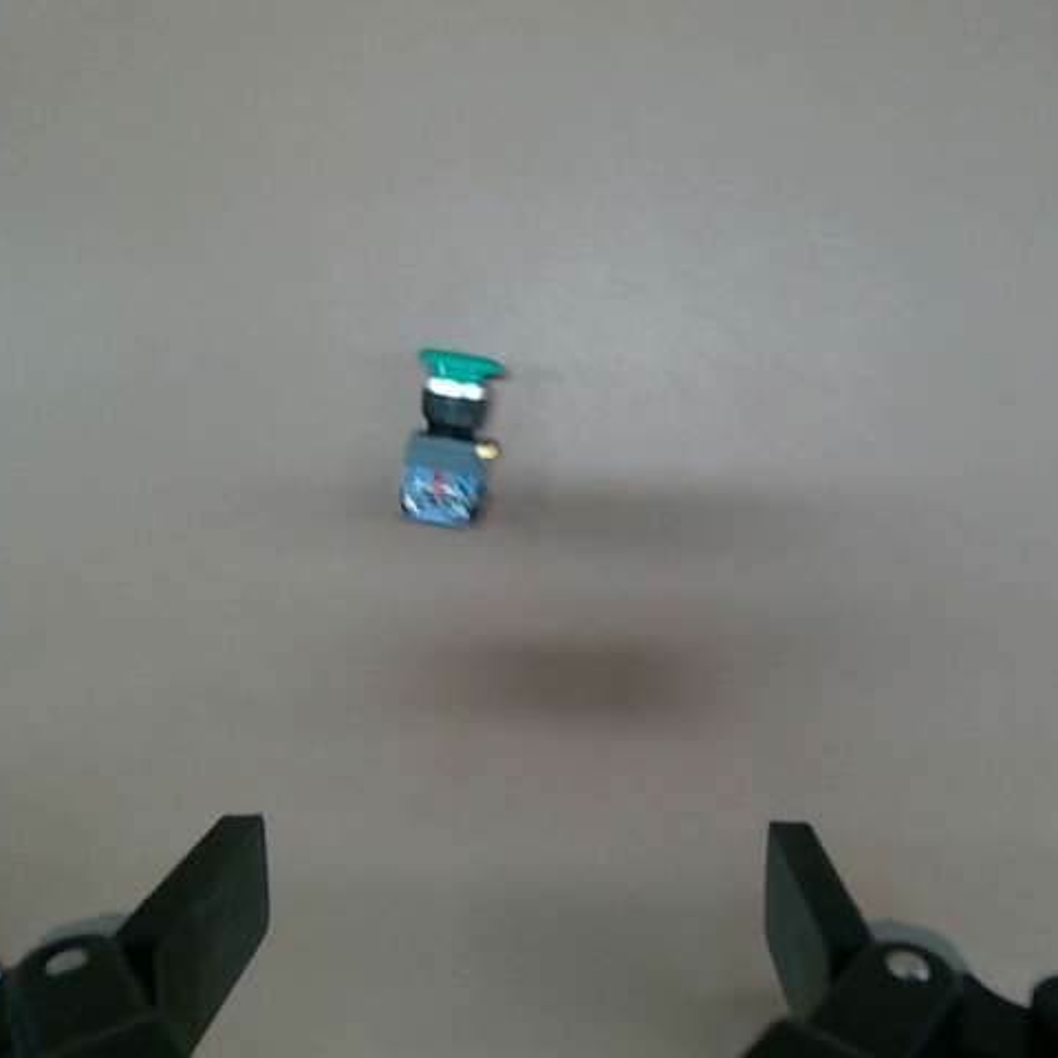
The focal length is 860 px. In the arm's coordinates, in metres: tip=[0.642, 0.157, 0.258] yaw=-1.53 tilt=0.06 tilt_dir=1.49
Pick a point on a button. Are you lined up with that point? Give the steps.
Button: at (455, 441)
Where the gripper would land: (583, 596)
Gap right in the picture: about -0.055 m
Gap up in the picture: about 0.076 m
Picture right, in the arm's axes = (cos(yaw), sin(yaw)) = (cos(-1.53), sin(-1.53)) = (0.041, -0.999)
Picture up, in the arm's axes = (-sin(yaw), cos(yaw)) = (0.999, 0.041)
Move = gap right * picture right + gap up * picture up = -0.055 * (0.041, -0.999) + 0.076 * (0.999, 0.041) = (0.074, 0.058) m
New position = tip + move = (0.642, 0.157) + (0.074, 0.058) = (0.716, 0.215) m
Length of the move = sqrt(0.074^2 + 0.058^2) = 0.094 m
Lined up (within 0.02 m)? 0.094 >= 0.02, so no
